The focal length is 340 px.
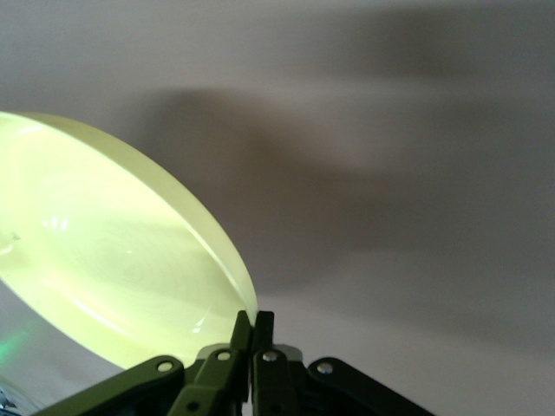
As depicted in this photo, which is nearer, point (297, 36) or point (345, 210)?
point (297, 36)

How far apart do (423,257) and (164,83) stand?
22.1cm

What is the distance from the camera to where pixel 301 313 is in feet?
1.00

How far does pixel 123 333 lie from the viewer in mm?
218

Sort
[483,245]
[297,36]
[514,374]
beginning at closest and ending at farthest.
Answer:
[297,36] < [483,245] < [514,374]

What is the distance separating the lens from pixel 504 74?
168 mm

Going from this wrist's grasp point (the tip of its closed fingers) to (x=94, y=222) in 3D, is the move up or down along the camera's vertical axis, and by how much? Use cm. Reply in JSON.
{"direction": "up", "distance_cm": 5.3}

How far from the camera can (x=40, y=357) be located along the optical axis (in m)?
0.56

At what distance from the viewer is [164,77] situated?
0.24 meters

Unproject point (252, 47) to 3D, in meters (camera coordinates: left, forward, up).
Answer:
(0.016, 0.204, 0.099)

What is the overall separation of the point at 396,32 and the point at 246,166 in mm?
128

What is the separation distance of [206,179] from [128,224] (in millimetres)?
101

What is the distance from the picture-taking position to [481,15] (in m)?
0.16

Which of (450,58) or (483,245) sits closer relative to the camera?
(450,58)

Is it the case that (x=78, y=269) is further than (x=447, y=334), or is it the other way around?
(x=447, y=334)

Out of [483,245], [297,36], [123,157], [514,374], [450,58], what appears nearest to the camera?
[123,157]

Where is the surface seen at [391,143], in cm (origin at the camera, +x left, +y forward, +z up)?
(-6.8, 20.3, 4.0)

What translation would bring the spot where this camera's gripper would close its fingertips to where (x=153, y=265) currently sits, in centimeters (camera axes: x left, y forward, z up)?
(6.0, 2.2, 2.8)

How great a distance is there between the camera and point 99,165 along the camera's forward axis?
0.508ft

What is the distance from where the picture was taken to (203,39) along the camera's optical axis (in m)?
0.21

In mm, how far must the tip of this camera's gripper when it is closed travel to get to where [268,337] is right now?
31

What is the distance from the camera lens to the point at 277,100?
21.5 cm

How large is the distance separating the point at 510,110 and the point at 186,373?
197 mm

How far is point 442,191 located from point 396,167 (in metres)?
0.03

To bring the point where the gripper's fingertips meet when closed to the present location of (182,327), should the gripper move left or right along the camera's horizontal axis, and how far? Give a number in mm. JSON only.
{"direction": "left", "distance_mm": 49}

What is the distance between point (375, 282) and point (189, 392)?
193 mm

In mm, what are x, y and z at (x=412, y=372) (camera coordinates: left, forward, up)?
(-116, 291, -142)
